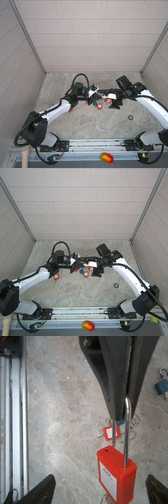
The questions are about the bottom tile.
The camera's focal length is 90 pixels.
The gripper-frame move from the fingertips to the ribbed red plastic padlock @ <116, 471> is sixteen millimetres right, twenty-three millimetres up and nine millimetres back.
